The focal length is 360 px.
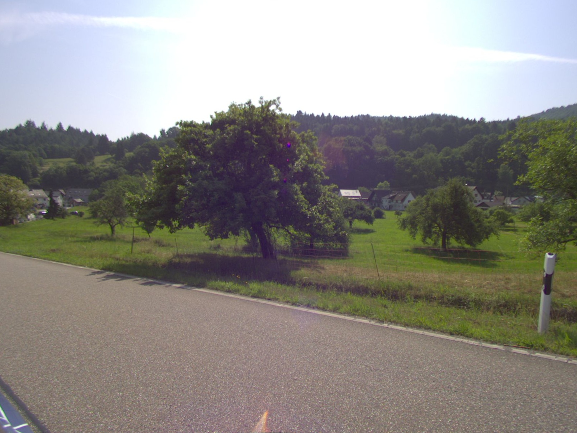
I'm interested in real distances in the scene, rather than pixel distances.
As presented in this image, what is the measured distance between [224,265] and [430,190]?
45.7 meters

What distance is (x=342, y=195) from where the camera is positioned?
43.4 ft

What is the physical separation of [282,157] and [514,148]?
54.3ft

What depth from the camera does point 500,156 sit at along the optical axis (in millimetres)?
21206

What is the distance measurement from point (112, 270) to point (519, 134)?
21.9 metres

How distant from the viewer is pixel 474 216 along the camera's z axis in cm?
4935

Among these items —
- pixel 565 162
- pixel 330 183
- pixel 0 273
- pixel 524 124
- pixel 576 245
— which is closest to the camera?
pixel 0 273

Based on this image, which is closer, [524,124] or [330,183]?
[330,183]

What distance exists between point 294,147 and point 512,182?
11463mm

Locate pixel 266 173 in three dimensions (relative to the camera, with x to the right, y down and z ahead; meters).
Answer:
(-0.71, -1.34, 11.59)

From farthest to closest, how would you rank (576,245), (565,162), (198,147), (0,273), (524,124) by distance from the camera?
(524,124)
(576,245)
(565,162)
(198,147)
(0,273)

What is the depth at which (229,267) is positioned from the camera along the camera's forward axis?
429 inches

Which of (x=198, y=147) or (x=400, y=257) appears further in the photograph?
(x=400, y=257)

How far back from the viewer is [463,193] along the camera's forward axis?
48.7 metres

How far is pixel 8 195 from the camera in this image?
237 feet

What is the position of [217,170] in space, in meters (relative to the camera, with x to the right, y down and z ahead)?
(-2.77, -1.73, 13.89)

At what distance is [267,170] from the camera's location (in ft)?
38.0

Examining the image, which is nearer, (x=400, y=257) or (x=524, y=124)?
(x=524, y=124)

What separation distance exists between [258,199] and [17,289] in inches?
243

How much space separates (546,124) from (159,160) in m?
20.9

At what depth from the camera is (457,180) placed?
48.2 m

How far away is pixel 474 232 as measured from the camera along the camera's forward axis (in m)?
46.5

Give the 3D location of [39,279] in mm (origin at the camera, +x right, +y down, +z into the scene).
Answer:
(-6403, 1577, 9058)
